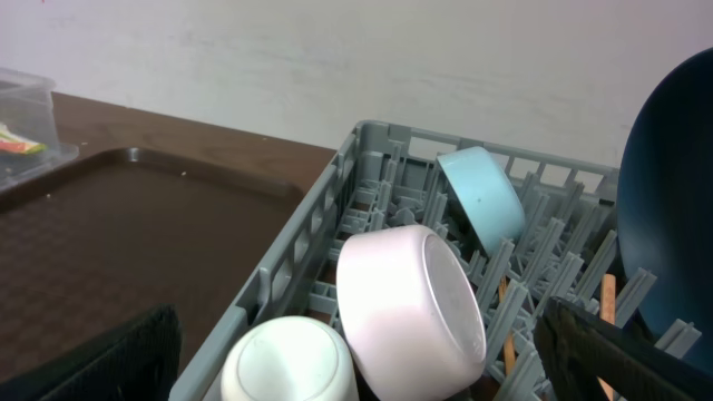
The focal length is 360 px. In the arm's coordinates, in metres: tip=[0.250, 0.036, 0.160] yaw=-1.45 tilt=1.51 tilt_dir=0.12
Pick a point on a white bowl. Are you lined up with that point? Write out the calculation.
White bowl: pixel (412, 322)
Where the gripper would land, going straight down: below the image
Error right in the image ≈ 0.038 m
Error up in the image ≈ 0.070 m
Image right, in the arm's axes = (cos(yaw), sin(yaw)) = (cos(-1.45), sin(-1.45)) = (0.121, -0.993)
Image up, in the arm's axes = (-sin(yaw), cos(yaw)) = (0.993, 0.121)
Move = error right × image right + error up × image up = 0.038 × (0.121, -0.993) + 0.070 × (0.993, 0.121) = (0.074, -0.029) m
Target = tip + move = (0.250, 0.036) + (0.074, -0.029) = (0.324, 0.007) m
Length of the move = √(0.074² + (-0.029)²) = 0.079 m
Lined up (within 0.02 m)? 0.079 ≥ 0.02, so no
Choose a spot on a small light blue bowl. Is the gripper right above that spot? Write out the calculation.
Small light blue bowl: pixel (481, 185)
Where the gripper would land, going straight down: below the image
Error right in the image ≈ 0.123 m
Error up in the image ≈ 0.233 m
Image right, in the arm's axes = (cos(yaw), sin(yaw)) = (cos(-1.45), sin(-1.45)) = (0.121, -0.993)
Image up, in the arm's axes = (-sin(yaw), cos(yaw)) = (0.993, 0.121)
Move = error right × image right + error up × image up = 0.123 × (0.121, -0.993) + 0.233 × (0.993, 0.121) = (0.246, -0.094) m
Target = tip + move = (0.250, 0.036) + (0.246, -0.094) = (0.496, -0.058) m
Length of the move = √(0.246² + (-0.094)²) = 0.263 m
Lined up (within 0.02 m)? 0.263 ≥ 0.02, so no
